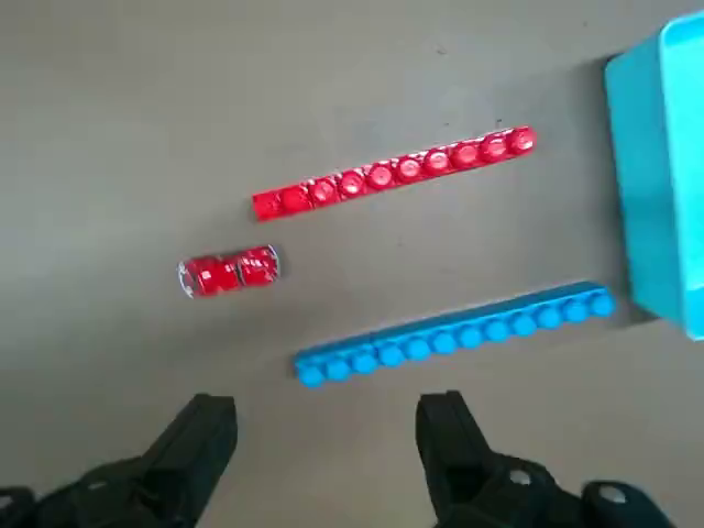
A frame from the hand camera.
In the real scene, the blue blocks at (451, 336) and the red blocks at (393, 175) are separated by 19.4 centimeters, point to point.
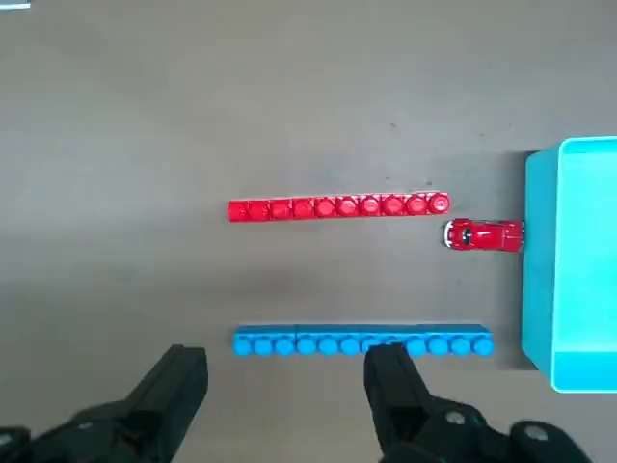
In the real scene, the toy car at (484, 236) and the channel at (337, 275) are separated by 22.0 centimeters, point to point.
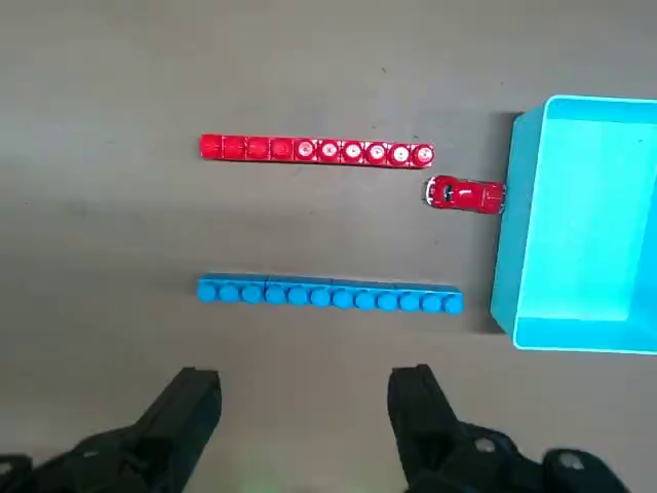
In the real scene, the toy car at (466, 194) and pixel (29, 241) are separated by 64.2 centimeters, point to point.
